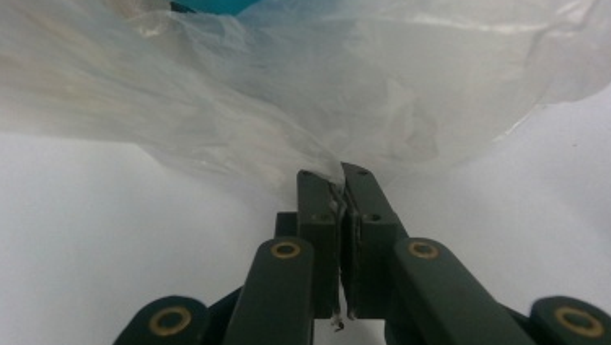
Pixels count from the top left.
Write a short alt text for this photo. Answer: A black robot gripper holds the edge of a translucent plastic sheet or bag above a white surface.
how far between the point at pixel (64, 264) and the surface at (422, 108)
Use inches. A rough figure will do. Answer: 7 inches
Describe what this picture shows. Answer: A dark two-fingered gripper with brass-coloured rings at its joints pinches thin, see-through plastic over a plain white surface, with a bit of teal visible at the top.
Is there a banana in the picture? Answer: No, there is no banana in the picture.
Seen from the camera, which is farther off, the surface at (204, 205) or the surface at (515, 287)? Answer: The surface at (204, 205)
